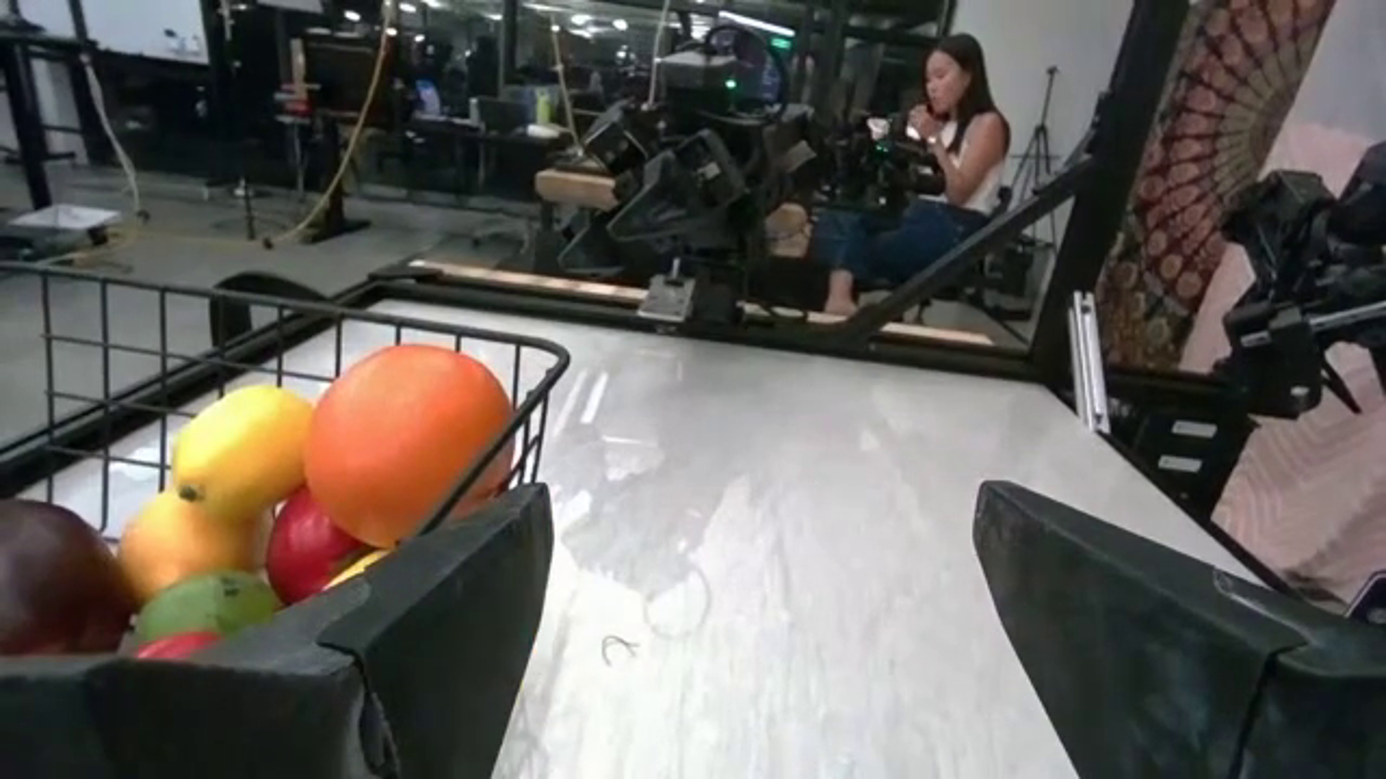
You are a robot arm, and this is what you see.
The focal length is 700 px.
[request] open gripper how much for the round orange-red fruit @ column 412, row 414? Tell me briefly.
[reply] Roughly 7.1 cm.
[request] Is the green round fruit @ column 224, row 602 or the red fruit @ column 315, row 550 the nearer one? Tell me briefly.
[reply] Looks like the green round fruit.
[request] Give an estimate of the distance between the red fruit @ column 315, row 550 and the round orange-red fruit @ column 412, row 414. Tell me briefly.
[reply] It's about 7.6 cm.
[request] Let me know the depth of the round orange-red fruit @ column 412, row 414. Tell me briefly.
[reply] I'd say 23.7 cm.
